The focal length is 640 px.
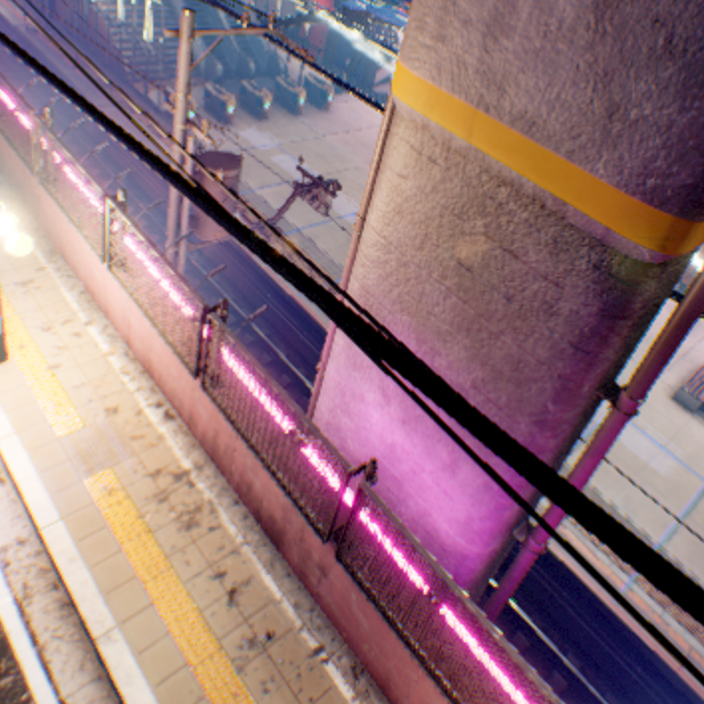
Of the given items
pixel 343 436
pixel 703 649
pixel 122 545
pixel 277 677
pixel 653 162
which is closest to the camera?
pixel 653 162

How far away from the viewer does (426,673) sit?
6084mm

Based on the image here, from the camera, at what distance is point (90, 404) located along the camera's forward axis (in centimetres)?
863

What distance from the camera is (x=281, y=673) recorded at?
6.93 meters

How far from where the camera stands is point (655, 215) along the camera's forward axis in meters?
4.68

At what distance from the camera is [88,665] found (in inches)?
268

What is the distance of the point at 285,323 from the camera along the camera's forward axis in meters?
21.0

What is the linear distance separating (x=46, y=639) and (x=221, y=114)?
83.1 feet

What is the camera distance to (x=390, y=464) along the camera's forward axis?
843cm

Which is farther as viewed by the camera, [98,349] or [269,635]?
[98,349]

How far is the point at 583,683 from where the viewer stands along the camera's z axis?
1492cm

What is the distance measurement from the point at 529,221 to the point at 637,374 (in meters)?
1.95

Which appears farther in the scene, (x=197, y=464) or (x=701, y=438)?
(x=701, y=438)

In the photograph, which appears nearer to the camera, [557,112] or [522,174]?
[557,112]

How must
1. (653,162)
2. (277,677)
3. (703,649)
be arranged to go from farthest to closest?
(703,649)
(277,677)
(653,162)

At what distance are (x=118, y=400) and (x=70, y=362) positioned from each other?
97 cm

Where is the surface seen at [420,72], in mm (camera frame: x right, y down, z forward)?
(657, -2694, 5728)

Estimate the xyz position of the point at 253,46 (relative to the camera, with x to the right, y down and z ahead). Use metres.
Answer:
(-5.60, -17.37, 33.78)

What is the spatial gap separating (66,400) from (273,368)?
37.3ft

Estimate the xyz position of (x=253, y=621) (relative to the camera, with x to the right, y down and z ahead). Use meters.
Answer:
(-1.01, 2.70, 7.21)

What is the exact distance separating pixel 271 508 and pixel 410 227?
350 centimetres

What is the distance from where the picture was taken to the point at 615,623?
15332 millimetres

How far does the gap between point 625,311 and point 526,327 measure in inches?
36.9
